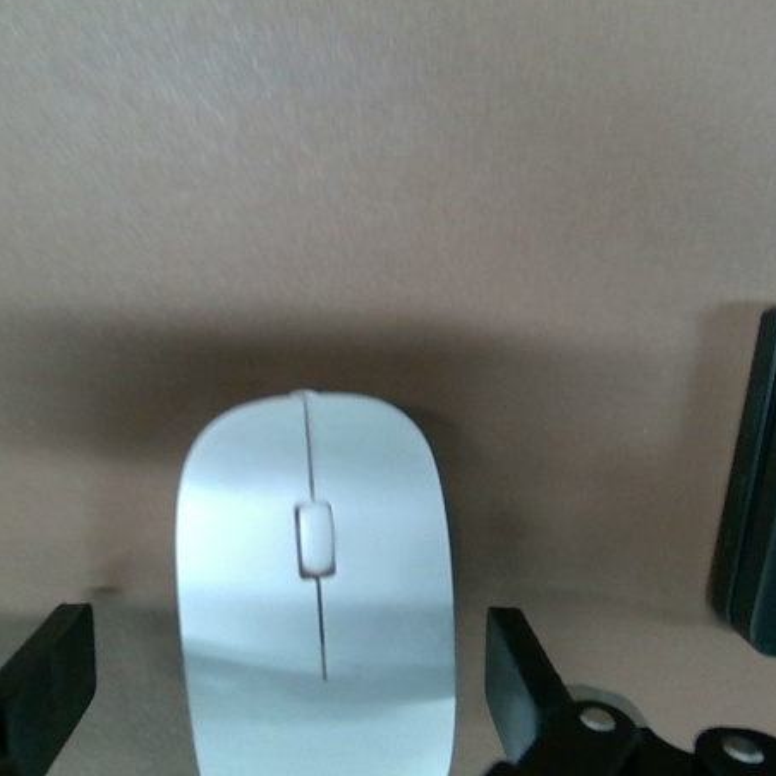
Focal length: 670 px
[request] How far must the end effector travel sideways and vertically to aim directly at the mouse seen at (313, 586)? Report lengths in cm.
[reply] right by 0.6 centimetres, then up by 2.1 centimetres
